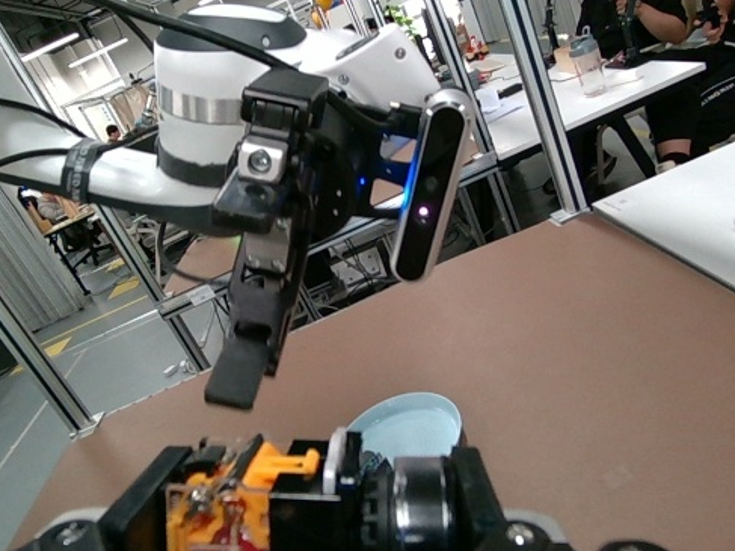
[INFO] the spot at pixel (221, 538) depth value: 5.0in
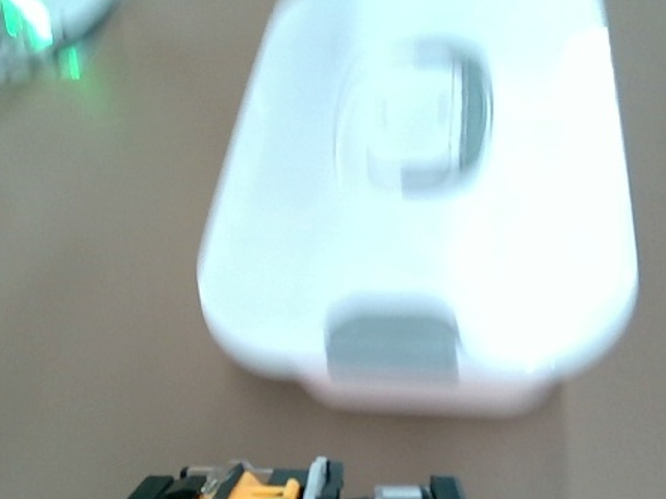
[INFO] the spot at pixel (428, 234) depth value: 11.4in
